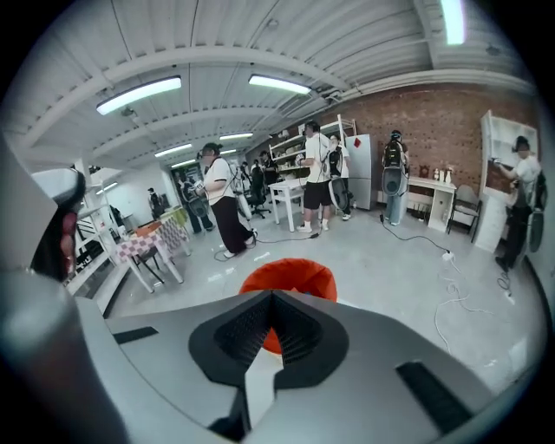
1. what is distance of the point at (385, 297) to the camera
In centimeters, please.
83.7 cm
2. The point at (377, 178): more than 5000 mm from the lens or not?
No
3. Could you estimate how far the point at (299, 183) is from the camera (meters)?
1.954 m
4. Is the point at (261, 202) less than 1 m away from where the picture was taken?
No
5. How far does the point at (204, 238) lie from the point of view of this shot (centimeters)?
252.9 cm
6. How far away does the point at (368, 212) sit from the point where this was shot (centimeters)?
226.1 cm
